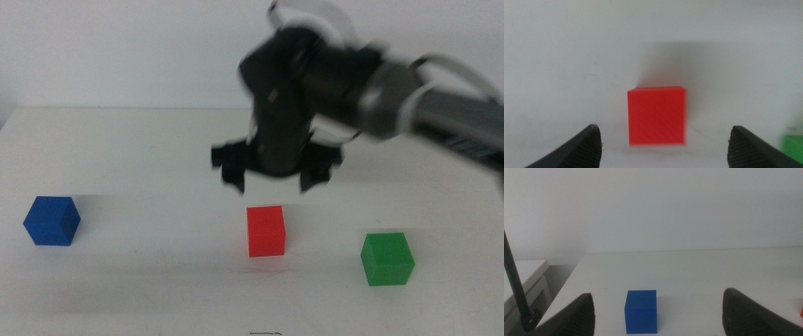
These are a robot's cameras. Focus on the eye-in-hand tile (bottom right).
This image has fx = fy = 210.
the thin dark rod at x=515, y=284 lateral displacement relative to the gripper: Left 26.8 cm.
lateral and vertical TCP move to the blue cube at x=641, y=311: Left 2.1 cm / down 12.7 cm.
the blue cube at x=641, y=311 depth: 32.0 cm.
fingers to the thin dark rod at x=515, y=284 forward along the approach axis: 25.8 cm.
